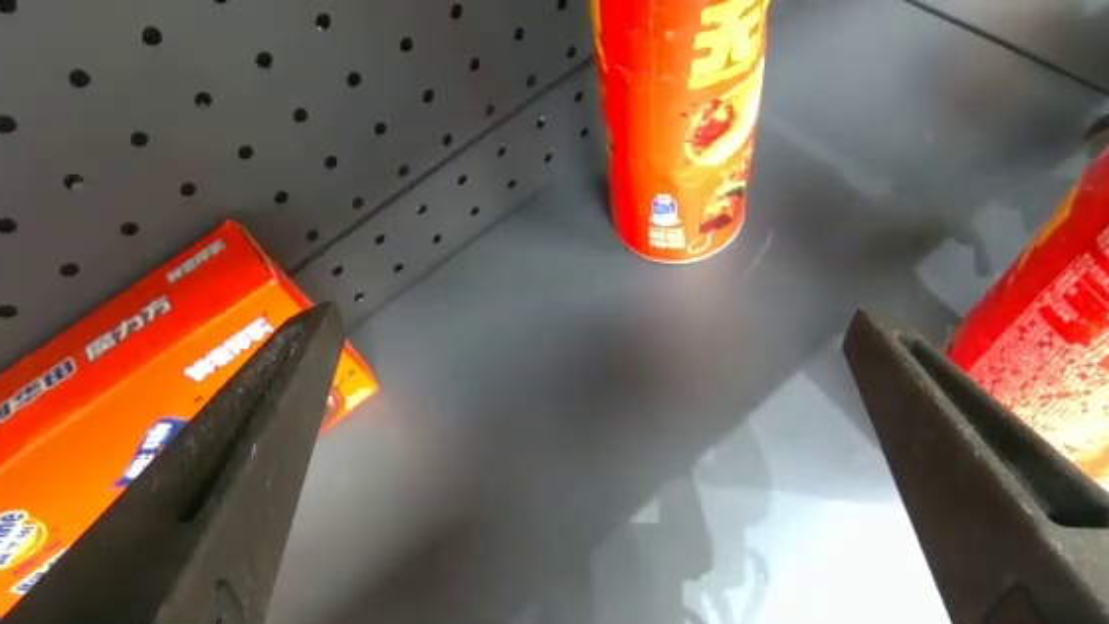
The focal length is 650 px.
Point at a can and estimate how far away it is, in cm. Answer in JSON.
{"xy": [682, 48], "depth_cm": 21.0}
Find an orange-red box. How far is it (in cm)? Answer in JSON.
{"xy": [30, 454], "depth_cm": 20.4}
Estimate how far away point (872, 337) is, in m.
0.11
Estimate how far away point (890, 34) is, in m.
0.36
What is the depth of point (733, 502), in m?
0.26
